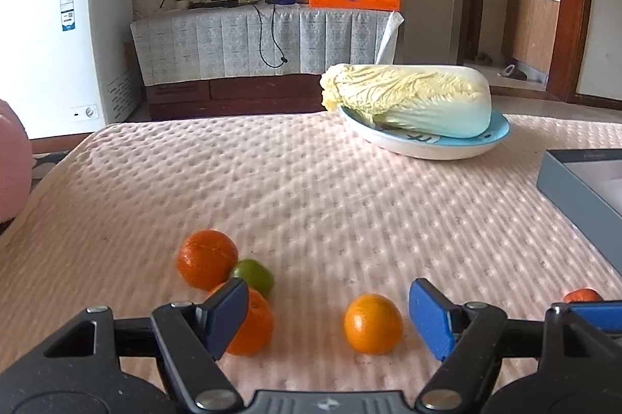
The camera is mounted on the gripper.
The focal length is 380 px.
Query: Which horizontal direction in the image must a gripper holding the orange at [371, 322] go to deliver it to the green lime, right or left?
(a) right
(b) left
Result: (b)
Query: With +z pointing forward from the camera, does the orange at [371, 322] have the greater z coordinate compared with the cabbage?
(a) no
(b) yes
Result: (a)
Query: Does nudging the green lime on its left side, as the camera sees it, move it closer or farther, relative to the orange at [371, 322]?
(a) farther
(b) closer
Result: (b)
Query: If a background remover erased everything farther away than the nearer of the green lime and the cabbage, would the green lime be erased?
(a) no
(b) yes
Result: (a)
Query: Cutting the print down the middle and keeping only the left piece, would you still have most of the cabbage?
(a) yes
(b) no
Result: (b)
